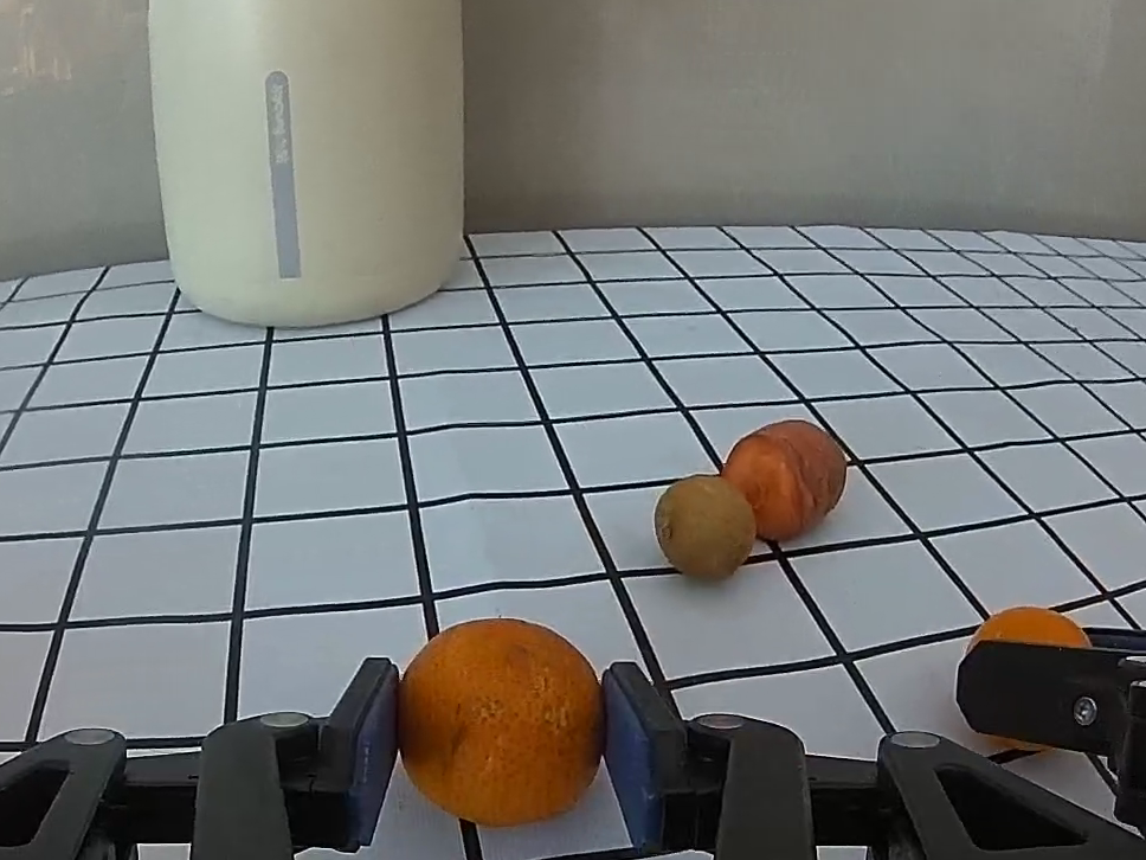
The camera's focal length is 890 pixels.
If I push the cream jug from its right side, will it move toward the centre or away from the centre of the photo?

away from the centre

If a sideways scanning beam hits the cream jug after the round brown fruit at (706,525), is it travelling toward the left or right?

left

